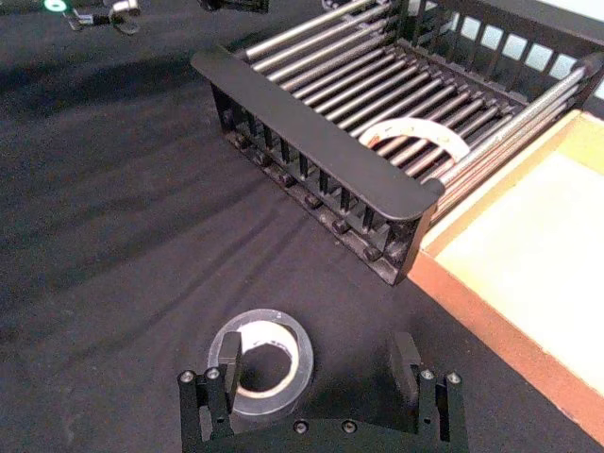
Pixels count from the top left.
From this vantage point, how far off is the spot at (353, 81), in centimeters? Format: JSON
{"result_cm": 38.2}
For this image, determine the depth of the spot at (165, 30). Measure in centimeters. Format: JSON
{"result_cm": 49.2}
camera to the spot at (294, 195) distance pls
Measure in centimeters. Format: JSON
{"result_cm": 30.4}
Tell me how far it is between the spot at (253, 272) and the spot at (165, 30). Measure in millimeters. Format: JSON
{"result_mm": 401}
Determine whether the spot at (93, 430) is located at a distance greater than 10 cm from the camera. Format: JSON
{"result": true}
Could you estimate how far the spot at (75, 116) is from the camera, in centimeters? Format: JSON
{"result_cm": 39.1}
